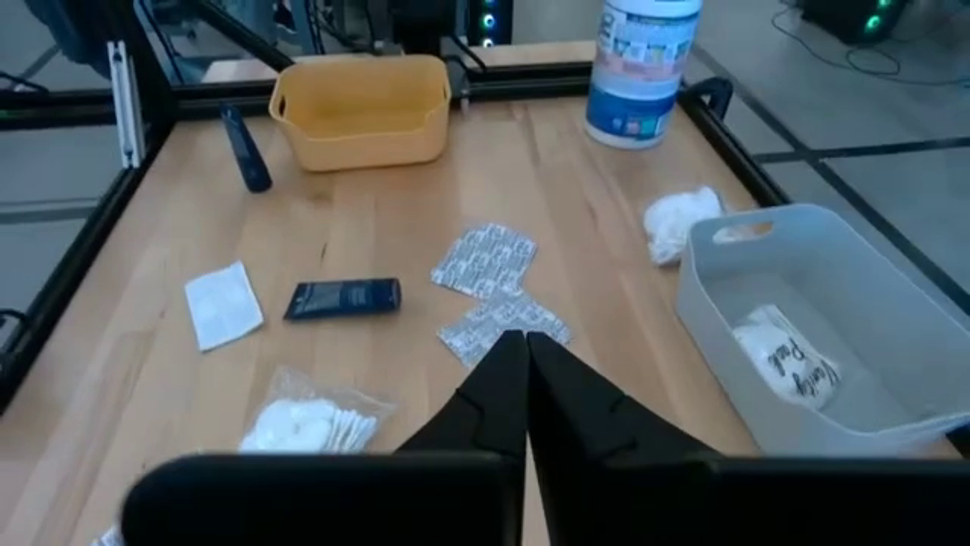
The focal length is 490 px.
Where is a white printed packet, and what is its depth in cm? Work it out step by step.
Pixel: (482, 266)
Edge pixels: (451, 246), (522, 278)
Size in pixels = √((522 - 451)² + (278 - 246)²) = 78 px
True size ≈ 8.1 cm
Distance from the camera = focal length × true size / size in pixels = 490 × 8.1 / 78 = 50.9 cm
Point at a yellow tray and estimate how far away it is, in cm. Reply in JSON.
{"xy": [358, 108], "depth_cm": 66.2}
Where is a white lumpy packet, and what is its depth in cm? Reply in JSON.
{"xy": [799, 372], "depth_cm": 37.3}
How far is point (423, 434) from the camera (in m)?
0.062
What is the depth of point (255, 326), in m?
0.434
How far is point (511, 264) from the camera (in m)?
0.487
